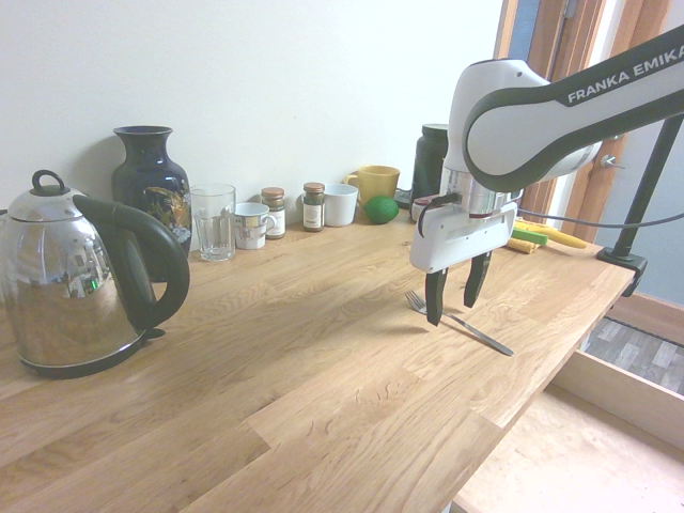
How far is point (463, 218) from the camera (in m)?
0.547
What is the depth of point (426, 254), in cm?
52.7
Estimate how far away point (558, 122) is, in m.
0.365
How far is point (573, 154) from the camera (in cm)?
42.2
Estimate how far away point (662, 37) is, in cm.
31.4
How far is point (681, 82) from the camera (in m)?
0.310
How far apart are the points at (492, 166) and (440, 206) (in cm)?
12.9
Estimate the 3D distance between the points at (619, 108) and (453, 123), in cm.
21.1
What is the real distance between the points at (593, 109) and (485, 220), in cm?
25.2
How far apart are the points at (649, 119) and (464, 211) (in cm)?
23.6
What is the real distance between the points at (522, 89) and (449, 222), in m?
0.185
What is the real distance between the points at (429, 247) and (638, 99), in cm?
25.7
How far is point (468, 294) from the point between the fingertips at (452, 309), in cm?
4.2
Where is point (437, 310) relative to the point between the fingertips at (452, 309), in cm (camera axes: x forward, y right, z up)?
-4.3, -3.3, 0.4
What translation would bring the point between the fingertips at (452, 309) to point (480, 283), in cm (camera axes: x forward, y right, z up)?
0.7, 4.5, 3.9
